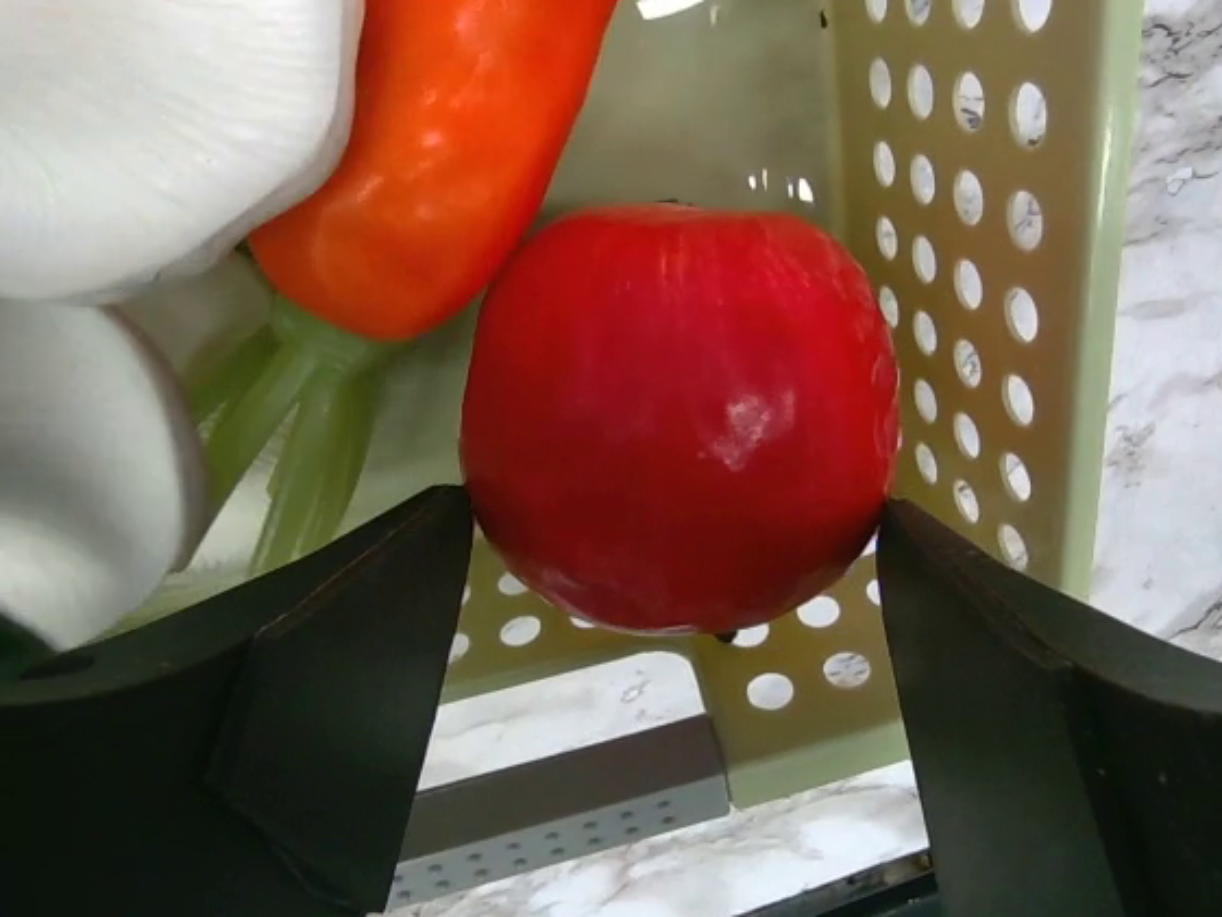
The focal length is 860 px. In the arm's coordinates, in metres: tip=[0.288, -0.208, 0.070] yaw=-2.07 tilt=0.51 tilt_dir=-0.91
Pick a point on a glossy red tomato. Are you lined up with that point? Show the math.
Glossy red tomato: at (680, 414)
Where the gripper would land: (666, 520)
Gap right in the picture ≈ -0.002 m
Gap up in the picture ≈ 0.030 m
Picture right, in the arm's axes = (cos(yaw), sin(yaw)) = (cos(-2.07), sin(-2.07)) = (-0.479, -0.878)
Picture up, in the arm's axes = (-sin(yaw), cos(yaw)) = (0.878, -0.479)
Move = gap right · picture right + gap up · picture up = -0.002 · (-0.479, -0.878) + 0.030 · (0.878, -0.479) = (0.027, -0.013) m
Target = tip + move = (0.288, -0.208) + (0.027, -0.013) = (0.315, -0.221) m
Length of the move = √(0.027² + (-0.013)²) = 0.030 m
Lined up (within 0.02 m)? 0.030 ≥ 0.02, so no
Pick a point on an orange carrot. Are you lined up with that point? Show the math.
Orange carrot: at (469, 77)
Where the gripper would land: (666, 520)
Gap right in the picture ≈ -0.026 m
Gap up in the picture ≈ 0.072 m
Picture right, in the arm's axes = (cos(yaw), sin(yaw)) = (cos(-2.07), sin(-2.07)) = (-0.479, -0.878)
Picture up, in the arm's axes = (-sin(yaw), cos(yaw)) = (0.878, -0.479)
Move = gap right · picture right + gap up · picture up = -0.026 · (-0.479, -0.878) + 0.072 · (0.878, -0.479) = (0.076, -0.012) m
Target = tip + move = (0.288, -0.208) + (0.076, -0.012) = (0.364, -0.220) m
Length of the move = √(0.076² + (-0.012)²) = 0.077 m
Lined up (within 0.02 m)? 0.077 ≥ 0.02, so no
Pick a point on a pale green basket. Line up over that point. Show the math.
Pale green basket: at (1072, 208)
Where the gripper would land: (666, 520)
Gap right in the picture ≈ 0.051 m
Gap up in the picture ≈ 0.056 m
Picture right, in the arm's axes = (cos(yaw), sin(yaw)) = (cos(-2.07), sin(-2.07)) = (-0.479, -0.878)
Picture up, in the arm's axes = (-sin(yaw), cos(yaw)) = (0.878, -0.479)
Move = gap right · picture right + gap up · picture up = 0.051 · (-0.479, -0.878) + 0.056 · (0.878, -0.479) = (0.025, -0.072) m
Target = tip + move = (0.288, -0.208) + (0.025, -0.072) = (0.313, -0.280) m
Length of the move = √(0.025² + (-0.072)²) = 0.076 m
Lined up to begin with (within 0.02 m)? 0.076 ≥ 0.02, so no
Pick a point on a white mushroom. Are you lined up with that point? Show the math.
White mushroom: at (153, 77)
Where the gripper would land: (666, 520)
Gap right in the picture ≈ -0.063 m
Gap up in the picture ≈ 0.073 m
Picture right, in the arm's axes = (cos(yaw), sin(yaw)) = (cos(-2.07), sin(-2.07)) = (-0.479, -0.878)
Picture up, in the arm's axes = (-sin(yaw), cos(yaw)) = (0.878, -0.479)
Move = gap right · picture right + gap up · picture up = -0.063 · (-0.479, -0.878) + 0.073 · (0.878, -0.479) = (0.094, 0.020) m
Target = tip + move = (0.288, -0.208) + (0.094, 0.020) = (0.382, -0.188) m
Length of the move = √(0.094² + 0.020²) = 0.096 m
Lined up (within 0.02 m)? 0.096 ≥ 0.02, so no
